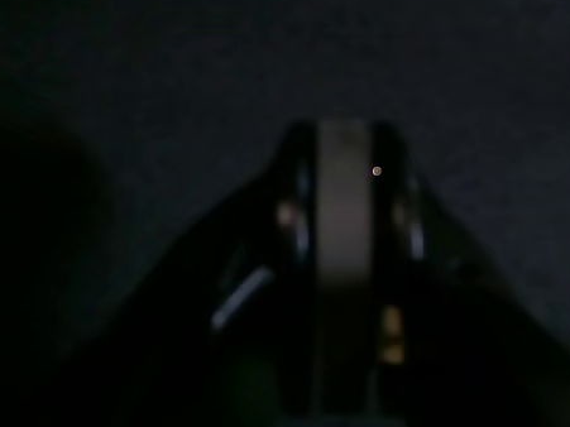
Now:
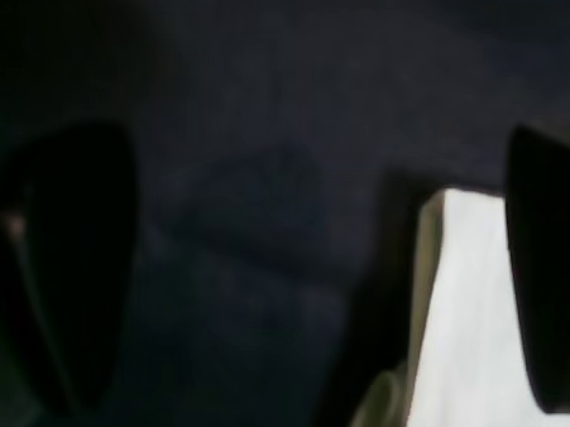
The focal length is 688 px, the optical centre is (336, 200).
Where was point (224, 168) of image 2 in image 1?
out of view
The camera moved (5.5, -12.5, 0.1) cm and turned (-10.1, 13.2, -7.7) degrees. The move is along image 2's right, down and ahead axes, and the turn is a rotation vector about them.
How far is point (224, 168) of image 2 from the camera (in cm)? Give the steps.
Match in image 1: out of view, so can't triangulate
Depth by eye ≈ 17.3 cm
